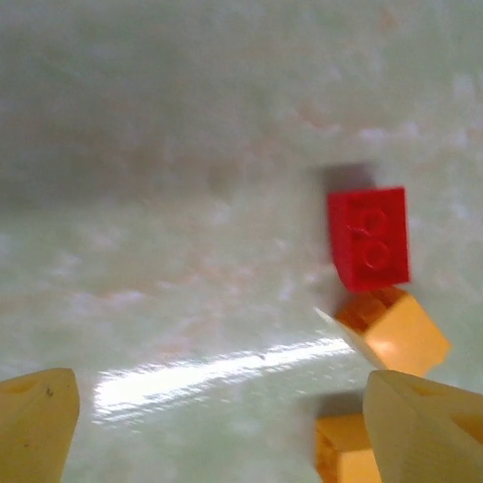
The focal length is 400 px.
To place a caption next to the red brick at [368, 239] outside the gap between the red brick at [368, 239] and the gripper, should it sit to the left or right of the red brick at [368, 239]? right
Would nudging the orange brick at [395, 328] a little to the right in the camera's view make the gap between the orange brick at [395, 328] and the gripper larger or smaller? larger
